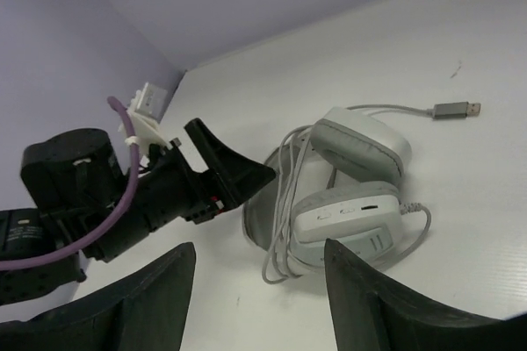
- From the fingertips, how far forward (along the gripper axis) is the headphones near (x=353, y=211)? (in cm) Use a full sentence.
- To be level with the headphones near (x=353, y=211), the gripper must still advance 10.6 cm.
- Which way is the headphones near (x=353, y=211) from the gripper, left or right? Use a full sentence.
- In the photo, the headphones near (x=353, y=211) is found to the right of the gripper.
